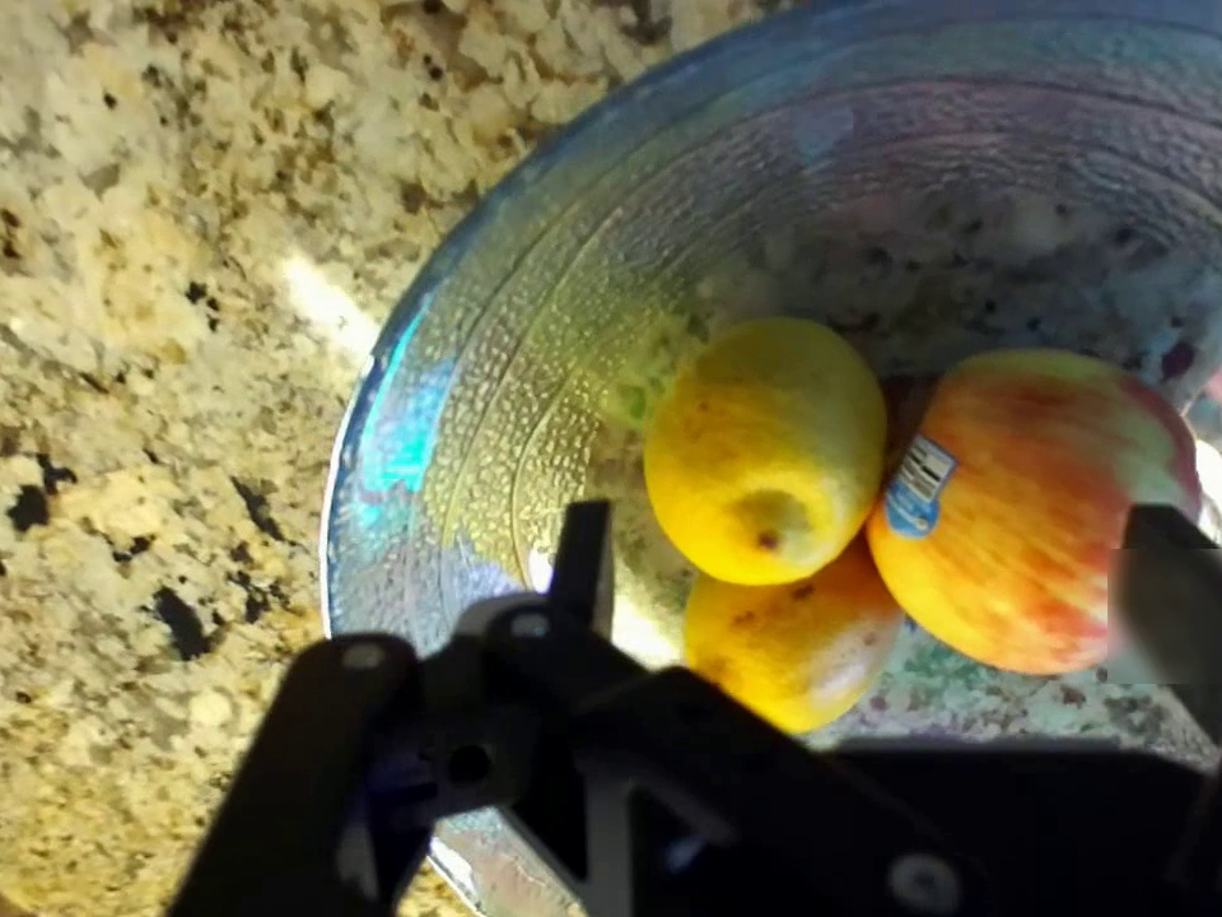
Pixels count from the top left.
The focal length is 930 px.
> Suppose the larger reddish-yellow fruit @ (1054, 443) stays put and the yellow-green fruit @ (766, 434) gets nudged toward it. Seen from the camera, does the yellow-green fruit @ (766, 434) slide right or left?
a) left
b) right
b)
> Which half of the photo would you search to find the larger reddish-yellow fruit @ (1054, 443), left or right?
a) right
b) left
a)
